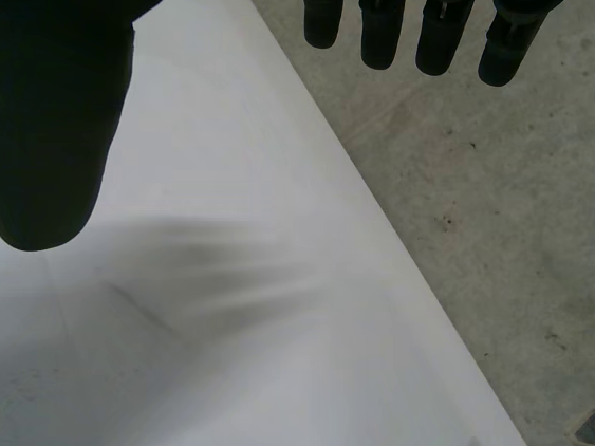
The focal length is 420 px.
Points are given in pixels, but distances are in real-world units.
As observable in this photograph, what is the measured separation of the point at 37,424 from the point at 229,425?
0.087m

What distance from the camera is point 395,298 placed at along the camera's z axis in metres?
0.481

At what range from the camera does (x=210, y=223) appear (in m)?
0.286

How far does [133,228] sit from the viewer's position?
0.230 m

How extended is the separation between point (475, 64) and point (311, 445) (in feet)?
1.878

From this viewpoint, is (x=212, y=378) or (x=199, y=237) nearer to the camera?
(x=212, y=378)

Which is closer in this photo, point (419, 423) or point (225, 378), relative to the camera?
point (225, 378)

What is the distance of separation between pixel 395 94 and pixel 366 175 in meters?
0.139

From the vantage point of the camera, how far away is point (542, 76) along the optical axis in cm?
55.7

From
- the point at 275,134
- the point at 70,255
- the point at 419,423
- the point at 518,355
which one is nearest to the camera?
the point at 70,255

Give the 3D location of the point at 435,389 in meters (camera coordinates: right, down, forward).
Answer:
(0.140, 0.168, 0.421)

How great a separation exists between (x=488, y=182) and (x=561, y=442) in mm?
356

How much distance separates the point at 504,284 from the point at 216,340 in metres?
0.484

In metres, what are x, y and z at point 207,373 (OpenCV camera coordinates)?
(-0.045, 0.076, 0.212)

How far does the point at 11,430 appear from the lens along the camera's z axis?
0.138 m

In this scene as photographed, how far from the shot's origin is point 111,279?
0.200 metres

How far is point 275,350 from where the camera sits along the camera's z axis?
0.262 meters

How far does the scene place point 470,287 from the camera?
0.601 meters

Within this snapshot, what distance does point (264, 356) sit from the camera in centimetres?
25.2

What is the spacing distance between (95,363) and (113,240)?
0.214 ft

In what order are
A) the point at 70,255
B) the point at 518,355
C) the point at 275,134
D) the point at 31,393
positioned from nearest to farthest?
the point at 31,393 < the point at 70,255 < the point at 275,134 < the point at 518,355

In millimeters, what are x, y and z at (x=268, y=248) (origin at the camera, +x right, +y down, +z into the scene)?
(-22, 20, 325)

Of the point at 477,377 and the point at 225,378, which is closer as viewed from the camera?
the point at 225,378
